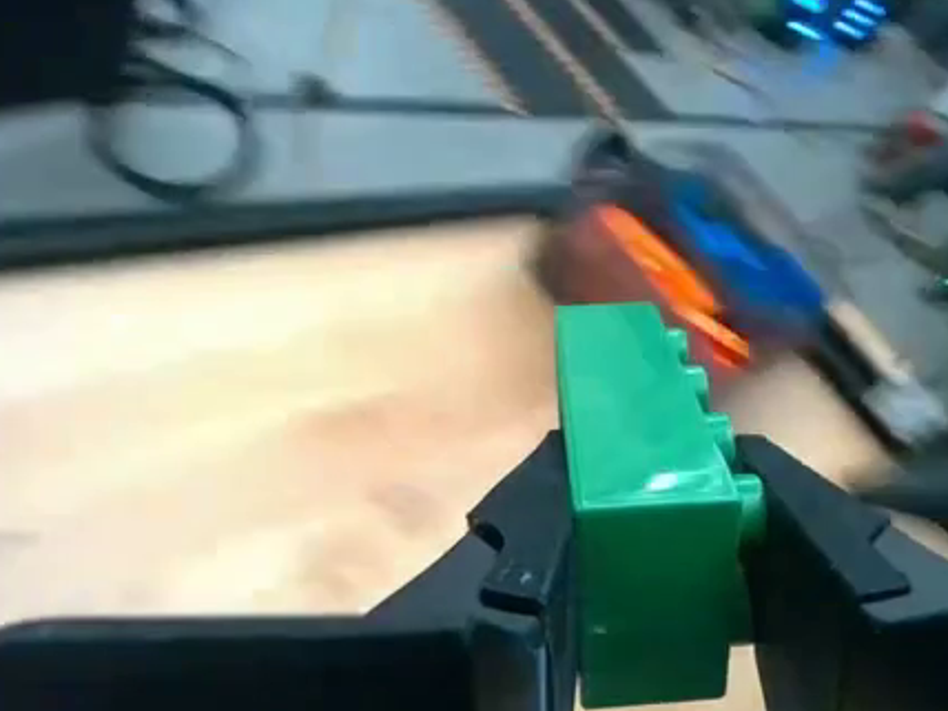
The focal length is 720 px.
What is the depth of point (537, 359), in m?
0.492
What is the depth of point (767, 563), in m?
0.071
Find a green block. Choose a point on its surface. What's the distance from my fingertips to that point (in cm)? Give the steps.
Where the fingertips would meet: at (643, 484), depth ≈ 11.0 cm
Green block: at (636, 503), depth ≈ 8.2 cm
Ahead = object depth - fingertip depth = 8.2 - 11.0 = -2.8 cm
Right of the fingertips ≈ -0.3 cm
Down from the fingertips ≈ -0.2 cm
Distance = √(ahead² + right² + down²) = √((-2.8)² + (-0.3)² + (-0.2)²) = 2.8 cm
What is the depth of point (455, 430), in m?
0.416
